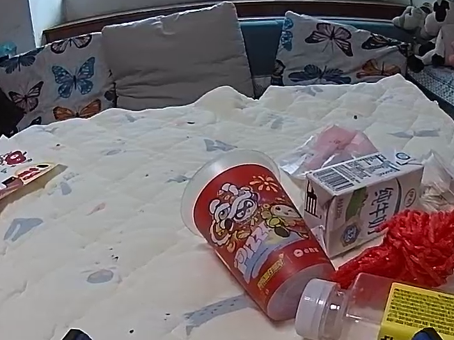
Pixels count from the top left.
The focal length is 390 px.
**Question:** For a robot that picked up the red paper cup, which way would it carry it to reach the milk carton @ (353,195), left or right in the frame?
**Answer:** Right

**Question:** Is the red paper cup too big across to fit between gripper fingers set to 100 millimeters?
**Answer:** No

